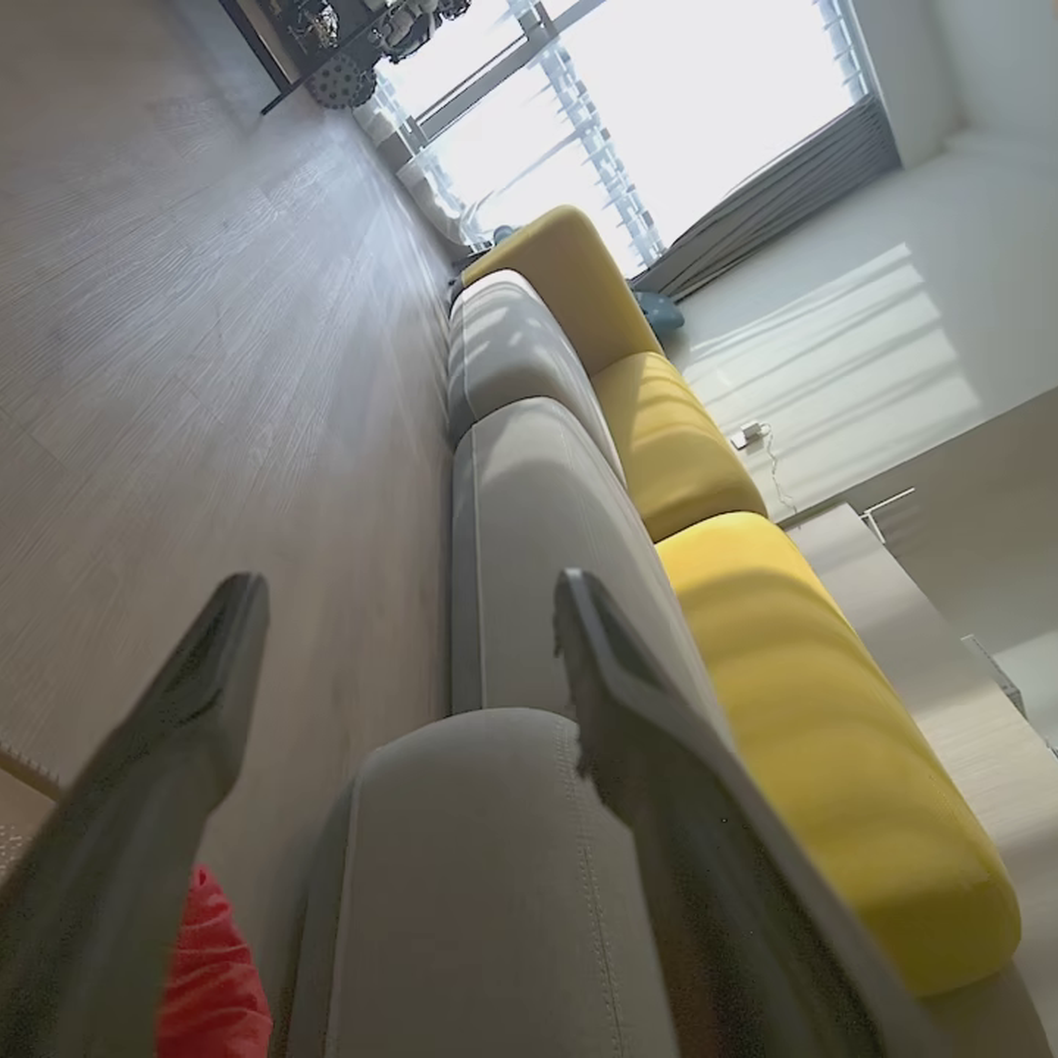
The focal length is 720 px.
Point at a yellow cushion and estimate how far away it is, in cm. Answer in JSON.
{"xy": [842, 766], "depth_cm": 128.0}
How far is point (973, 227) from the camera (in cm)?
300.5
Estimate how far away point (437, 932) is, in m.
0.54
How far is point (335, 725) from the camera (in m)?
0.93
